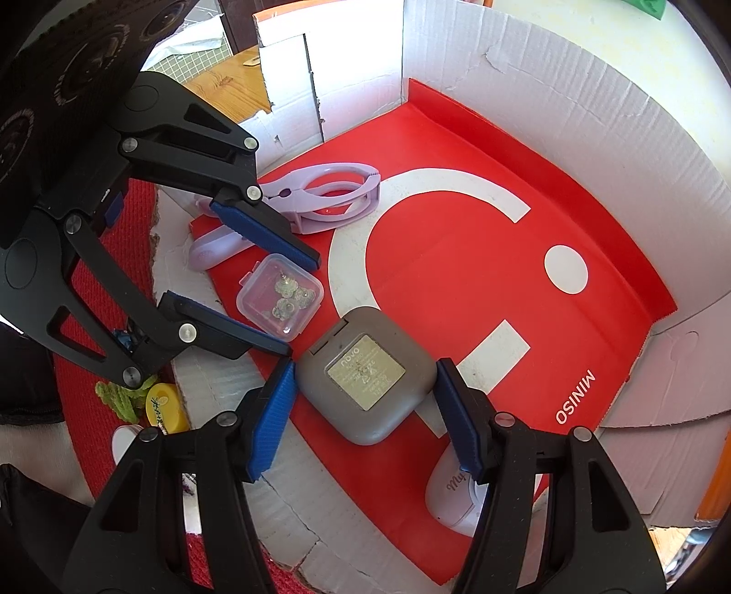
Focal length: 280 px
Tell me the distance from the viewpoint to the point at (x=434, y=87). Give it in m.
0.166m or so.
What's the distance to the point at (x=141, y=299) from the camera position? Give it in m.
About 0.075m from the camera.
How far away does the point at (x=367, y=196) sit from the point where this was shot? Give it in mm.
Depth: 148mm.
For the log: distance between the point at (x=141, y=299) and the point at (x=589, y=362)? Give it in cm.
Roughly 20.4cm.
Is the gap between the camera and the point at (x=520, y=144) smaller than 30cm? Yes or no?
Yes.
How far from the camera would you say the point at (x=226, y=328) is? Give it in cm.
Depth: 9.9cm.
